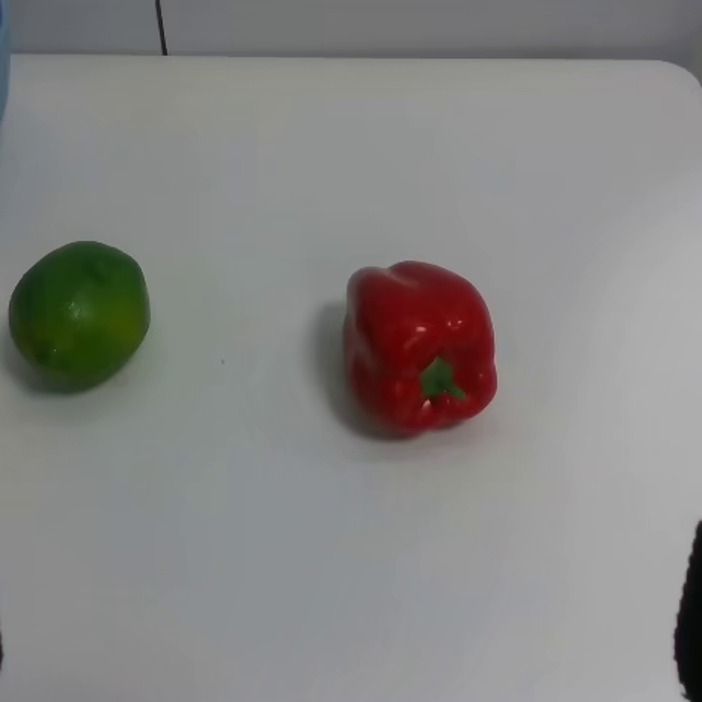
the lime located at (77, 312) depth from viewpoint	0.441 meters
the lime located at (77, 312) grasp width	0.075 meters
